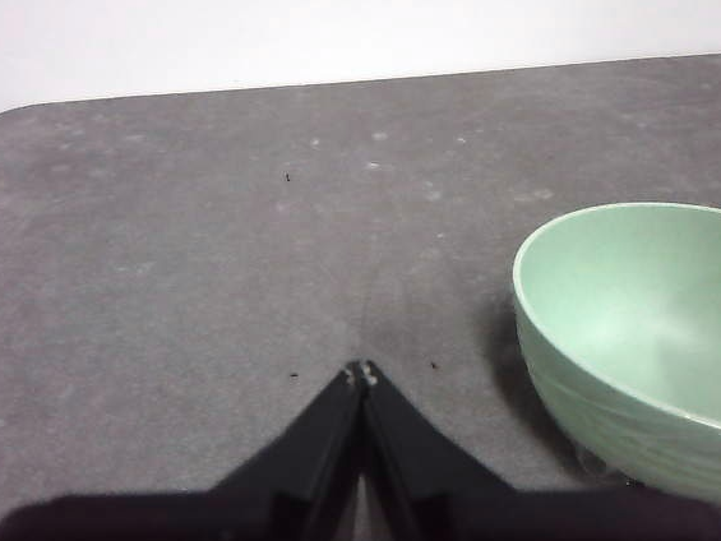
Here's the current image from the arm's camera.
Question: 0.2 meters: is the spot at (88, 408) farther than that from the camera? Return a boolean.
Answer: True

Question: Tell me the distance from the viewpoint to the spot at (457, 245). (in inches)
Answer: 16.4 inches

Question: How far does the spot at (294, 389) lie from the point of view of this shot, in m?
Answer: 0.304 meters

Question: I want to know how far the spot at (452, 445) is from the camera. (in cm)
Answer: 9.3 centimeters

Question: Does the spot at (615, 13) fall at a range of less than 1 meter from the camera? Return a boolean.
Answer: True

